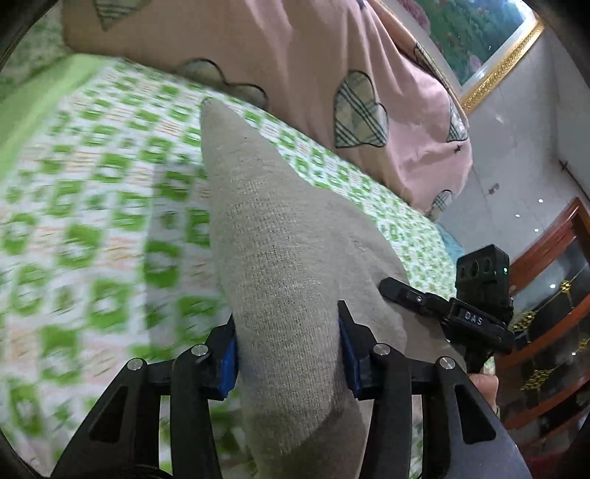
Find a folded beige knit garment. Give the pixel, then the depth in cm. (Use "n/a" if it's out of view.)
(x=280, y=258), 11cm
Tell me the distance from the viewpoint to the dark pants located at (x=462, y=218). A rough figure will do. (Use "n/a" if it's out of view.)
n/a
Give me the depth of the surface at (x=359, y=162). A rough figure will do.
55cm
